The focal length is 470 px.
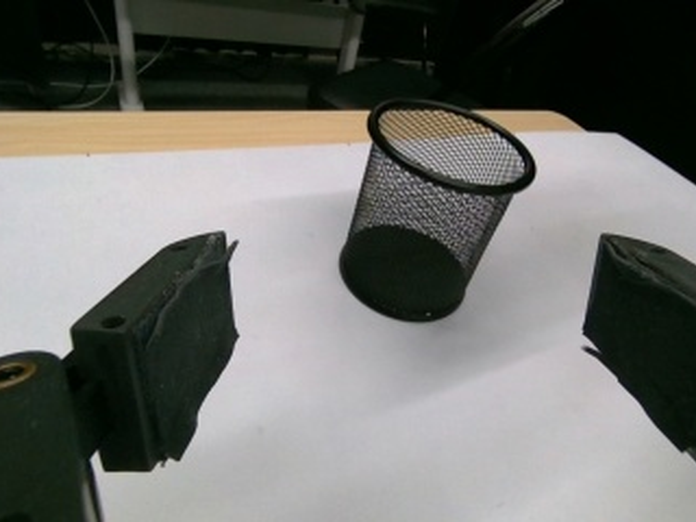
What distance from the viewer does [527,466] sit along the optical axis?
22.2cm

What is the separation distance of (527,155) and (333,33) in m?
1.666

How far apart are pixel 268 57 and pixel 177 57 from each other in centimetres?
40.4

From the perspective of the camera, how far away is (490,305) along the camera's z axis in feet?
0.985

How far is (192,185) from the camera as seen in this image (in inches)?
12.98

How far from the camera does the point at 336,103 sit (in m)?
0.999

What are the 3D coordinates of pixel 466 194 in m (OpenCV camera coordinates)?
(0.055, -0.031, 0.214)

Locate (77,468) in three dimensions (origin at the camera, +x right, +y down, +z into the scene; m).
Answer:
(-0.029, 0.022, 0.052)

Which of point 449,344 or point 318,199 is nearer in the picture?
point 449,344

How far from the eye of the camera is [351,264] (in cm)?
28.1

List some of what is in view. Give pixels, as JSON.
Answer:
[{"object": "mesh cup", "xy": [431, 214]}]

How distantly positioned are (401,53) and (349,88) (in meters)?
1.365

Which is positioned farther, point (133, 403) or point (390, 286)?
point (390, 286)

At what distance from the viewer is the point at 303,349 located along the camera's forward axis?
9.77 inches

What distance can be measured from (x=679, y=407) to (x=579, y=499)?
173mm

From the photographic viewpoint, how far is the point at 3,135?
14.20 inches

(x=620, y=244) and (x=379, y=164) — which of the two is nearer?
(x=620, y=244)

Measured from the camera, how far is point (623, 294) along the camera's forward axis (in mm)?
88
